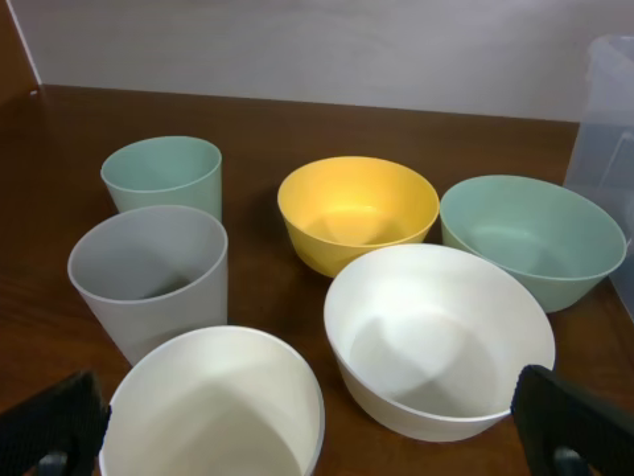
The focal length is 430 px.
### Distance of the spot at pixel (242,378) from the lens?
187 mm

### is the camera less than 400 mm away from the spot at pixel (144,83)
no

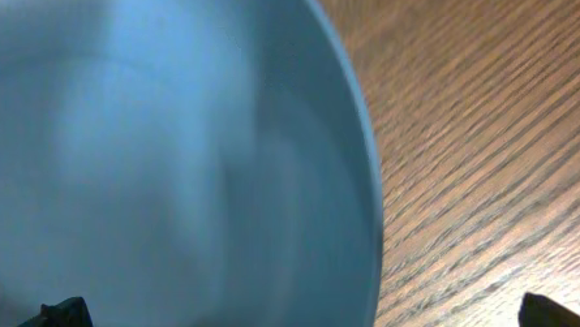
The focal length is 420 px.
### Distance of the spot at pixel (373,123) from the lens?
146 mm

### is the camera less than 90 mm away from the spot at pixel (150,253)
no

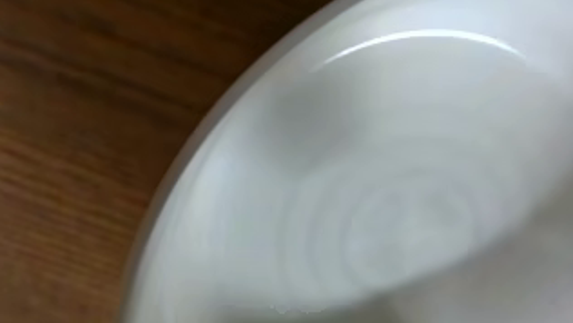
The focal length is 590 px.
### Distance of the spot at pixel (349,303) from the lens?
137 mm

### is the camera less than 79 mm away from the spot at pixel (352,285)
no

